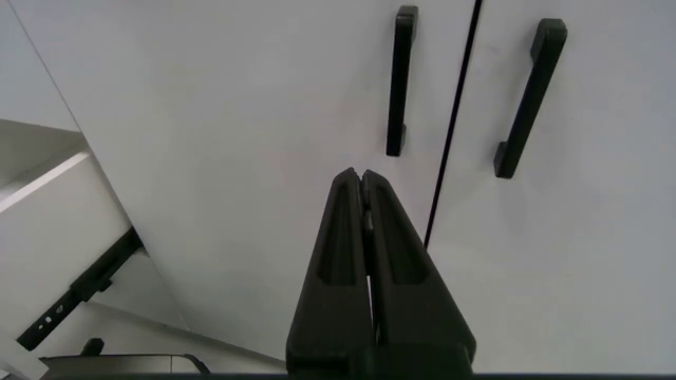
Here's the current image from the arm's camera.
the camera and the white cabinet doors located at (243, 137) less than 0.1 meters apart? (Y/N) N
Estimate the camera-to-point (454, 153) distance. Approximately 0.263 meters.
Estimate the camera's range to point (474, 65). I'd estimate 0.220 meters.
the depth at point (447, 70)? Its depth is about 0.227 meters.
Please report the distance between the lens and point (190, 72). It's roughly 0.285 meters from the lens.
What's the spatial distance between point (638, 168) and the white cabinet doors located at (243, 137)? Straight line: 0.307 meters.
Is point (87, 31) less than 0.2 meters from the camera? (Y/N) N
